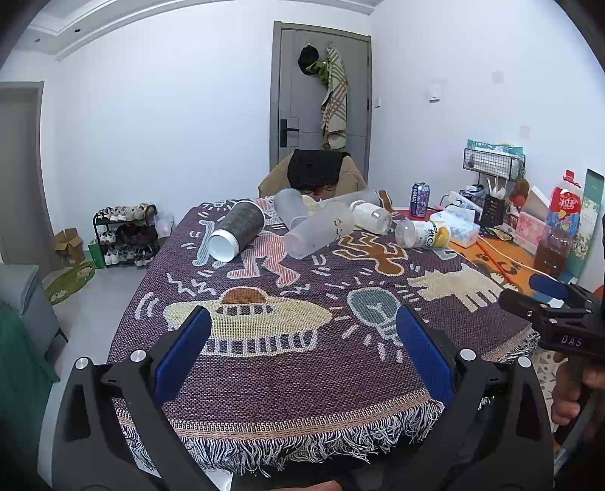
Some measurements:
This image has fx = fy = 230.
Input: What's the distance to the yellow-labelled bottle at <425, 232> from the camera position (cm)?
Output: 47.3 centimeters
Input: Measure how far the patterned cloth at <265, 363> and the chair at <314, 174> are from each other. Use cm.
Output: 109.1 centimeters
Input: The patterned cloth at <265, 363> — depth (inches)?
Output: 9.2 inches
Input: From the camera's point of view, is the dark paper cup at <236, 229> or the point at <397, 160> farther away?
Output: the point at <397, 160>
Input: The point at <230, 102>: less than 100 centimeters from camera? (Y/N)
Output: N
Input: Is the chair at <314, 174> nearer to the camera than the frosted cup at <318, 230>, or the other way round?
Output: the frosted cup
